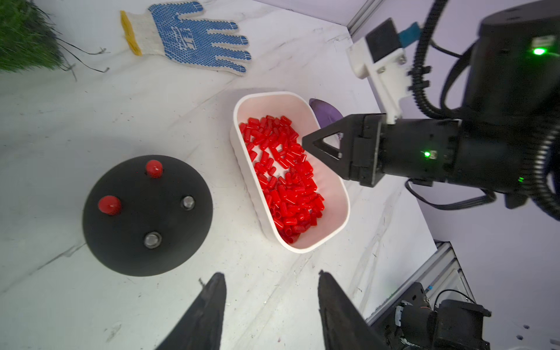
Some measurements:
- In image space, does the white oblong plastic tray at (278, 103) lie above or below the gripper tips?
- above
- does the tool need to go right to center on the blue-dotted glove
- no
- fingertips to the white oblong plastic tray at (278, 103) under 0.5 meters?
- yes
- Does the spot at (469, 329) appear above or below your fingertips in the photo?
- below
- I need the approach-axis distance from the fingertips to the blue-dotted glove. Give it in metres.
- approximately 0.371 meters
